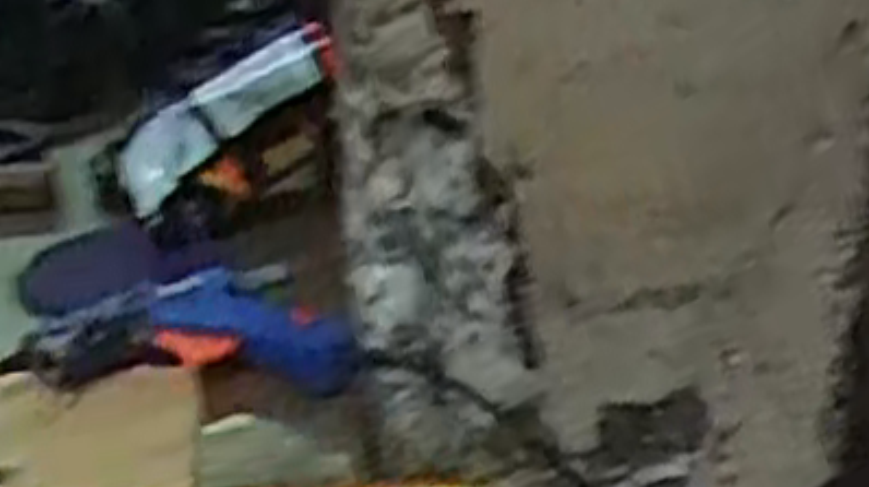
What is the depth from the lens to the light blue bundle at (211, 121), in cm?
79.0
